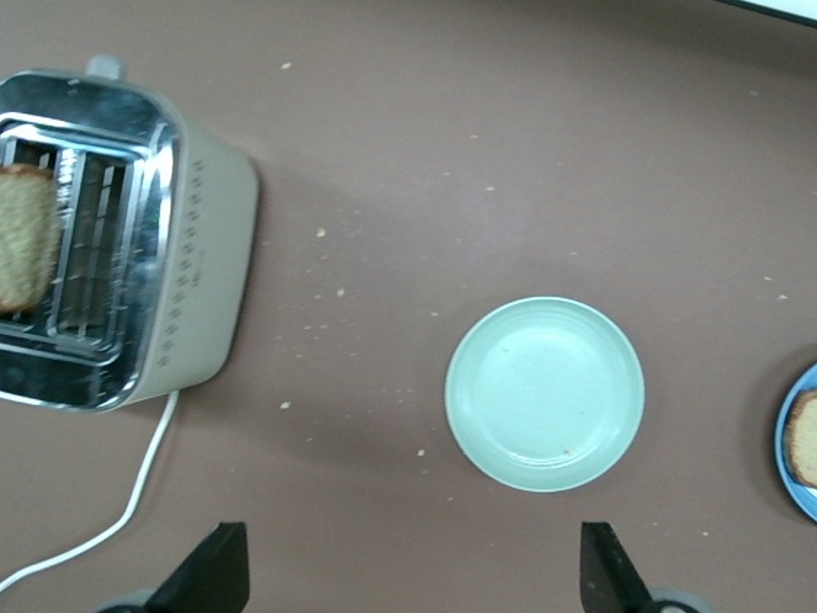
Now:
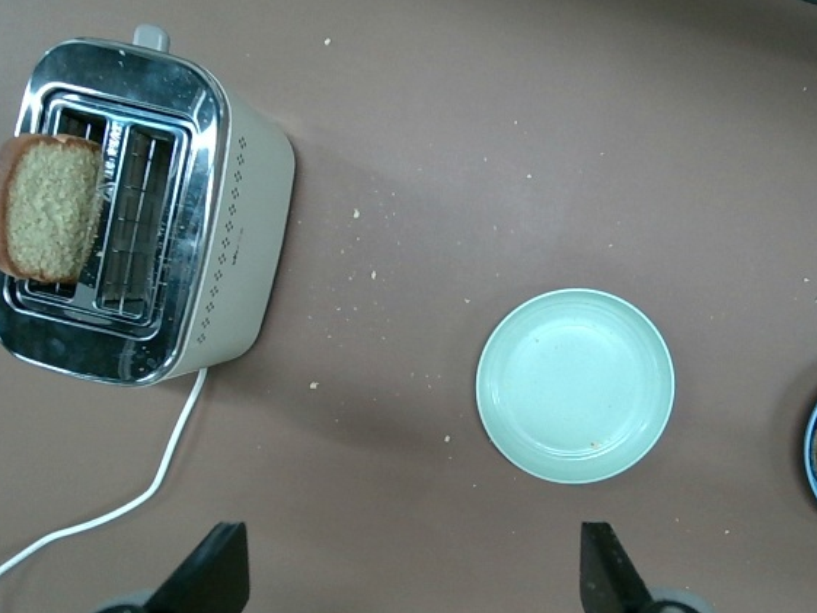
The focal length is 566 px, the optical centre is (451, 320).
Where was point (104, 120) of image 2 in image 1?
[57, 148]
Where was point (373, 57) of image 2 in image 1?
[332, 79]
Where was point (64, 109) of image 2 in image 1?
[19, 140]
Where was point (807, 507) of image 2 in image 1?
[782, 504]
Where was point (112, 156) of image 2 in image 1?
[67, 184]
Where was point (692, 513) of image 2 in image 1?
[669, 516]
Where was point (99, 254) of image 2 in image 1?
[57, 281]
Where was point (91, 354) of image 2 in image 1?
[50, 381]
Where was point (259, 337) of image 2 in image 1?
[229, 359]
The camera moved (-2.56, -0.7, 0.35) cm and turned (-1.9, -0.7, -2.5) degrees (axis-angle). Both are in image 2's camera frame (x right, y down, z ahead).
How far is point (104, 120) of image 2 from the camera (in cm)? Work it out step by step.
Same point in image 1: (57, 148)
Lens distortion: small
With the camera's turn undone = (57, 148) rotated by (1.9, 0.7, 2.5) degrees = (71, 112)
Disparity in x = 71 − 104 = -33 px
Pixels from centre = 71 − 451 = -380 px
Depth = (focal length × move right − pixels from centre × move ahead) / disparity = (566 × (-2.56) − (-380) × 0.35) / (-33) = (-1448.96 − (-133)) / (-33) = -1315.96 / (-33) = 39.9 cm
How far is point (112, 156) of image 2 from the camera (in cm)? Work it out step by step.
Same point in image 1: (67, 184)
Lens distortion: small
With the camera's turn undone = (67, 184) rotated by (1.9, 0.7, 2.5) degrees = (80, 149)
Disparity in x = 80 − 112 = -32 px
Pixels from centre = 80 − 451 = -371 px
Depth = (focal length × move right − pixels from centre × move ahead) / disparity = (566 × (-2.56) − (-371) × 0.35) / (-32) = (-1448.96 − (-129.85)) / (-32) = -1319.11 / (-32) = 41.2 cm
